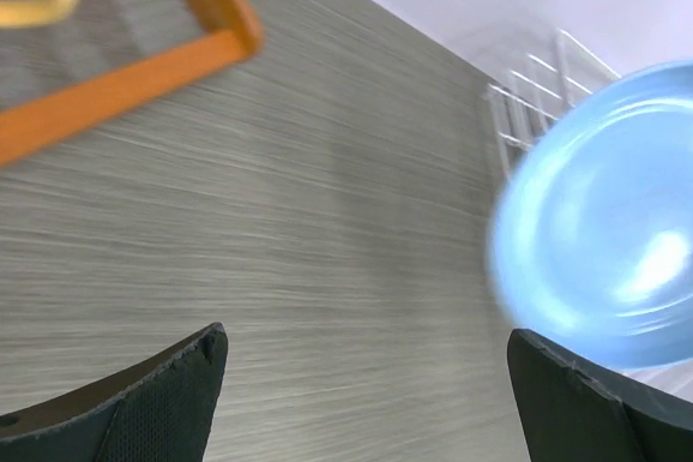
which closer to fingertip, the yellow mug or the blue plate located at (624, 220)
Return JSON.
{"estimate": "yellow mug"}
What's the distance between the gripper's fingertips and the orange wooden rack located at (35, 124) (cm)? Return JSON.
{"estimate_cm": 19.9}
